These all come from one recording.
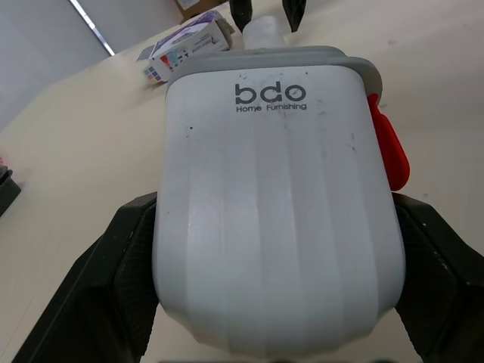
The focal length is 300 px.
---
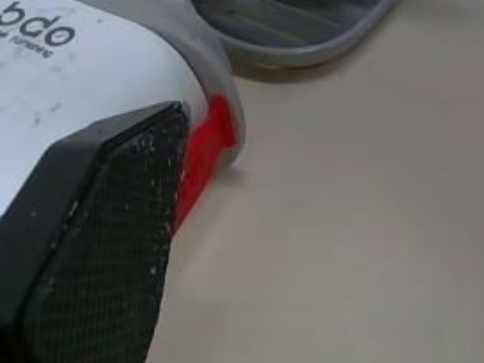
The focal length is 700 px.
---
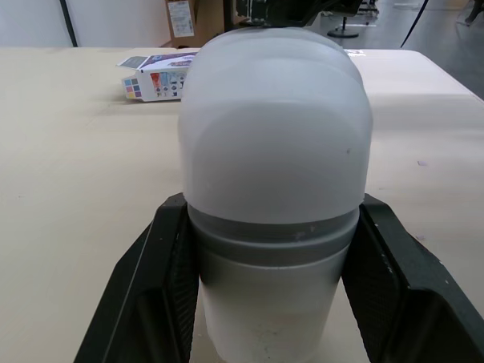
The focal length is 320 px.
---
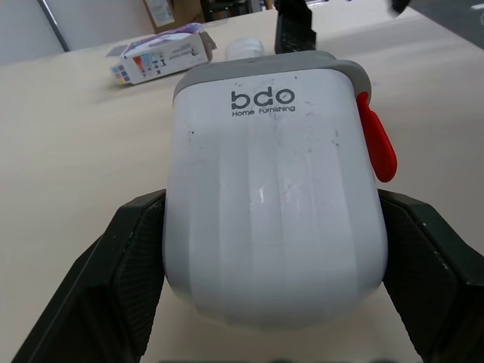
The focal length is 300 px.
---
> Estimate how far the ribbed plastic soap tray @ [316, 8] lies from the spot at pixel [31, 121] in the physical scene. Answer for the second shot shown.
9.4 cm
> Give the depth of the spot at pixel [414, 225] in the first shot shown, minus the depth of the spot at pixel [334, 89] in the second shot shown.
-11.7 cm
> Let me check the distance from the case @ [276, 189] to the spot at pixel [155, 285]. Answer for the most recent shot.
4.1 cm
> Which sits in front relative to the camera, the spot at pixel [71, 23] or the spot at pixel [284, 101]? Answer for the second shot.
The spot at pixel [71, 23]
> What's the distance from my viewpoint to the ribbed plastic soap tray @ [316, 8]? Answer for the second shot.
19.3 cm
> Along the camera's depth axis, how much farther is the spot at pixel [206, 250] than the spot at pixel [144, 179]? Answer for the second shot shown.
6.5 cm
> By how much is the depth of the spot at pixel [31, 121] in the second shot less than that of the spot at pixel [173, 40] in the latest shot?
18.9 cm
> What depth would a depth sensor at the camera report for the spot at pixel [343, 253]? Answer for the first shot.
6.3 cm
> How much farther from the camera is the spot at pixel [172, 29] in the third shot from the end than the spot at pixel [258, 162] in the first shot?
6.8 cm
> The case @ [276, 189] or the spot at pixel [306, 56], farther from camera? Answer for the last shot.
The spot at pixel [306, 56]
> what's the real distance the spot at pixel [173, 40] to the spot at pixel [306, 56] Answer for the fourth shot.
26.2 cm
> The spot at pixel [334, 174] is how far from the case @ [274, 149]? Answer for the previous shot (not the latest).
1.4 cm
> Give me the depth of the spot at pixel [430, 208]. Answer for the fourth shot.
7.4 cm
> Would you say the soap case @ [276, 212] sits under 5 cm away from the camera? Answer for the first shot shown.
No
